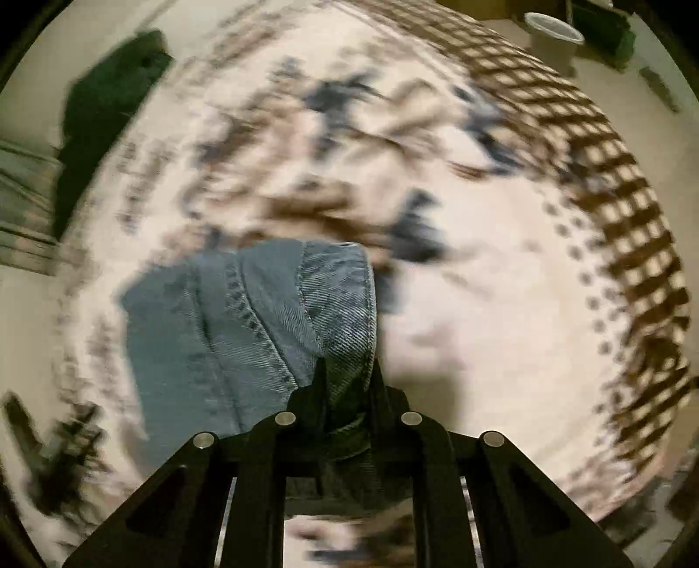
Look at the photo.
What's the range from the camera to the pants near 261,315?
153 millimeters
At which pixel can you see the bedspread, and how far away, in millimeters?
502,284, 168 millimeters
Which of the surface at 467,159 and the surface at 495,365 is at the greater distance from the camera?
The surface at 467,159
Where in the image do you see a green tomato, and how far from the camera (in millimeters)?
I don't see any green tomato in this image.
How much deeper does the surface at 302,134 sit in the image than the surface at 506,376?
86 millimeters
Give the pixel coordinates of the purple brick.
I can't tell, because I don't see any purple brick.
